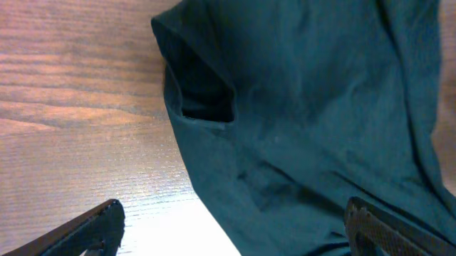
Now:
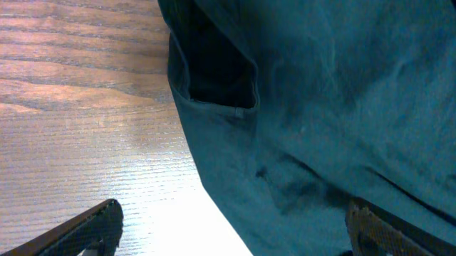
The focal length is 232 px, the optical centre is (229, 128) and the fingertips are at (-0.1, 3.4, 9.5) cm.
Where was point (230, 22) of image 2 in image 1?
[213, 56]
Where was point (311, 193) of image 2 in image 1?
[285, 193]
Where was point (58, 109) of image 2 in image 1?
[72, 127]
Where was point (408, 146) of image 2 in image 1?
[365, 152]
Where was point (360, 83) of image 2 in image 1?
[322, 102]
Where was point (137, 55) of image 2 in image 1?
[139, 82]
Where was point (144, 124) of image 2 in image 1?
[144, 138]
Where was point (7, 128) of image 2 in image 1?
[29, 143]
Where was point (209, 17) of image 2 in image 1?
[196, 52]
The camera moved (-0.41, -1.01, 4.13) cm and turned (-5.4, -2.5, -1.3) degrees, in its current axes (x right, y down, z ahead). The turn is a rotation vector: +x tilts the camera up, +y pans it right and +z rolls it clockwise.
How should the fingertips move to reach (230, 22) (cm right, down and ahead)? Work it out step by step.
Match in image 1: (213, 56)
Lens distortion: small
With the camera's turn undone = (213, 56) rotated by (5.4, 2.5, 1.3) degrees = (225, 31)
Shift in y = 31 − 22 = 9 px, too small to triangulate
Depth by eye ≈ 19.4 cm
Right of the camera = (x − centre x) × depth / focal length = (230 − 229) × 19.4 / 232 = 0.1 cm
Down from the camera = (y − centre y) × depth / focal length = (22 − 128) × 19.4 / 232 = -8.9 cm
From the fingertips = (right, down, depth) − fingertips = (0.1, -8.9, 19.4) − (-0.1, 3.4, 9.5) = (0.2, -12.3, 9.9) cm
Would closing now pinch that exact spot? no
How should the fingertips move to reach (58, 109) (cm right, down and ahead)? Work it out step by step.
Match in image 1: (72, 127)
Lens distortion: small
With the camera's turn undone = (72, 127) rotated by (5.4, 2.5, 1.3) degrees = (86, 102)
Shift in x = 86 − 58 = 28 px
Pixels from centre = 86 − 229 = -143 px
Depth = (focal length × move right − pixels from centre × move ahead) / shift = (232 × (-0.41) − (-143) × 4.13) / 28 = (-95.12 − (-590.59)) / 28 = 495.47 / 28 = 17.7 cm
Right of the camera ≈ -13.3 cm
Down from the camera ≈ -1.4 cm
From the fingertips = (right, down, depth) − fingertips = (-13.3, -1.4, 17.7) − (-0.1, 3.4, 9.5) = (-13.2, -4.8, 8.2) cm
Would closing now pinch that exact spot? no
